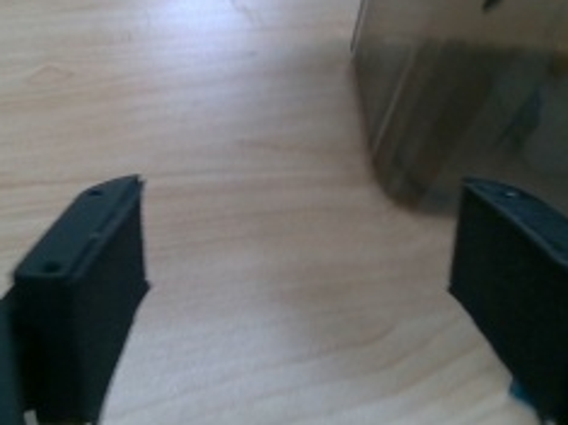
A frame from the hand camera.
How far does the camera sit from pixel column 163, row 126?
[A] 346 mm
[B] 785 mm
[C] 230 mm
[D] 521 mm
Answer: [C]
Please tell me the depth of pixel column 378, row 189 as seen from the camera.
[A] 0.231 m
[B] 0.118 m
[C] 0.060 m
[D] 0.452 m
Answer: [A]
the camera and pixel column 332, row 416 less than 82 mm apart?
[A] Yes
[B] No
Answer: [B]
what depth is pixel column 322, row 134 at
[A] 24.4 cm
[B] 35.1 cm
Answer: [A]
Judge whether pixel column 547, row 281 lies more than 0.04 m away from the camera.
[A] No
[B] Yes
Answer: [B]
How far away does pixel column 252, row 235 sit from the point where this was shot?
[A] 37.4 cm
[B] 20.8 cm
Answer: [B]
